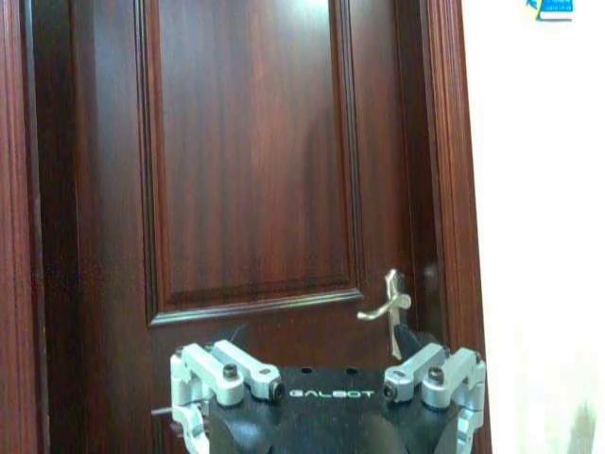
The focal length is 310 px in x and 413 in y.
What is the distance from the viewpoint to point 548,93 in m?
0.64

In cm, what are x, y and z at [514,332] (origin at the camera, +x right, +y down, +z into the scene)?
(40.3, 15.2, 59.8)

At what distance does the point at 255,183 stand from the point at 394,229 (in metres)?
0.31

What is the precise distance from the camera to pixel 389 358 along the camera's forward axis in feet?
2.13

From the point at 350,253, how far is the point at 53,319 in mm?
527

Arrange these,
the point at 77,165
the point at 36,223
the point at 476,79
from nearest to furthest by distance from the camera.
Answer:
the point at 36,223 < the point at 77,165 < the point at 476,79

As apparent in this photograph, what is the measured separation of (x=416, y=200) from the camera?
643mm

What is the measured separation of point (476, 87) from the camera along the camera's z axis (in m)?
0.61

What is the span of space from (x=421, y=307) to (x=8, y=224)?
719 mm

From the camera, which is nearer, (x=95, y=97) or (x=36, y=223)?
(x=36, y=223)

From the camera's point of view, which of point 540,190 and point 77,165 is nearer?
point 77,165

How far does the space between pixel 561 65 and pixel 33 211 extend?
999 millimetres

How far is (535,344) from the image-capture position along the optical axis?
60.4cm

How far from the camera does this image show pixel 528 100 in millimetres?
628

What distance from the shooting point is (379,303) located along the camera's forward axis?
25.78 inches

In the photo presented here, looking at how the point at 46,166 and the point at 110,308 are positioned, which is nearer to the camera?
the point at 46,166

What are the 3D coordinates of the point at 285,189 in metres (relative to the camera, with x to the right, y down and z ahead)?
(-0.048, -0.061, 0.637)

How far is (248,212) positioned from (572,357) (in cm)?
68.6

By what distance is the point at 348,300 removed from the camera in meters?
0.64

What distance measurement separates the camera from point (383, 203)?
667mm

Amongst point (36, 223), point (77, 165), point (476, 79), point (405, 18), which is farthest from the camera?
point (405, 18)

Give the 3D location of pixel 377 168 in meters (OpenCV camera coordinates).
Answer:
(0.151, -0.098, 0.669)

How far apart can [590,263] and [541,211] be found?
13.6cm
